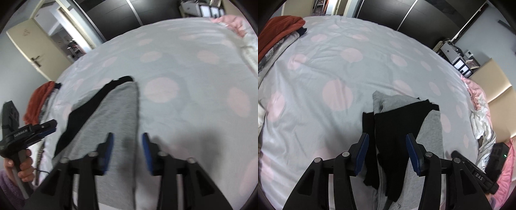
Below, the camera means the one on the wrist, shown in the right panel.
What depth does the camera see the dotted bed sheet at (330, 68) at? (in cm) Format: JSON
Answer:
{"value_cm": 20.3}
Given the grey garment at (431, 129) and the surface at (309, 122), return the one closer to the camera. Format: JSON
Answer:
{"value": "surface at (309, 122)"}
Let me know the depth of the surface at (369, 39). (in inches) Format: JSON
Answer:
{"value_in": 13.2}
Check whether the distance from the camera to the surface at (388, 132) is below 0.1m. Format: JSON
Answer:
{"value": false}
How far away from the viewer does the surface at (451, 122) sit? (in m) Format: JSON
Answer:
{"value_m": 0.308}
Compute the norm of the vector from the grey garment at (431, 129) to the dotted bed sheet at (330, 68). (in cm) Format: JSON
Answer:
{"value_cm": 28.9}
